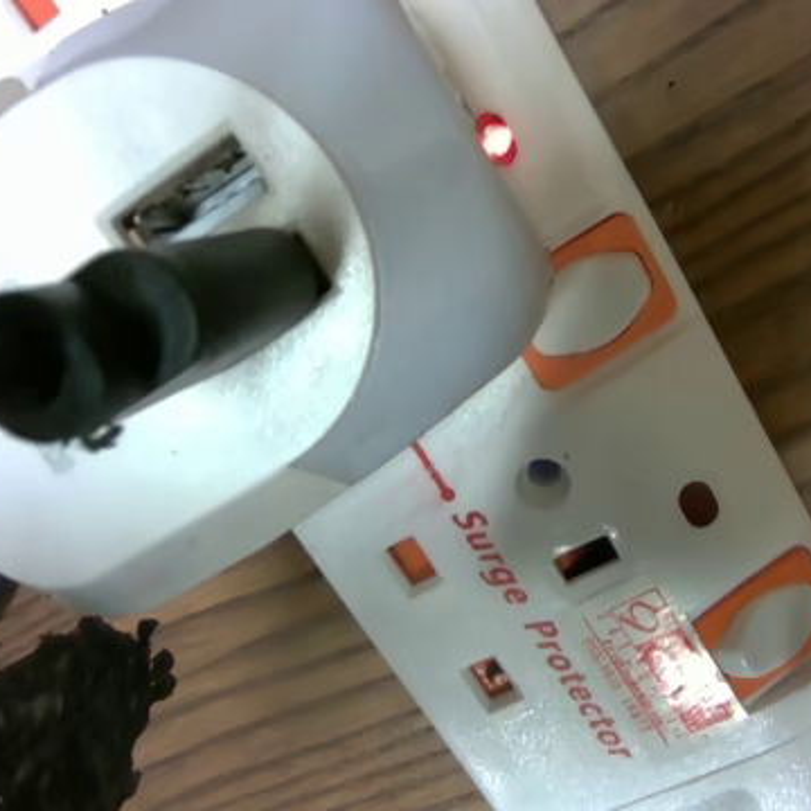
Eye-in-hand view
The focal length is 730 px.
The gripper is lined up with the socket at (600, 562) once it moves 1.4 cm right and 0.9 cm up.
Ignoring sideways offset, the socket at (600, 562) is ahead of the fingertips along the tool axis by 1.2 cm.
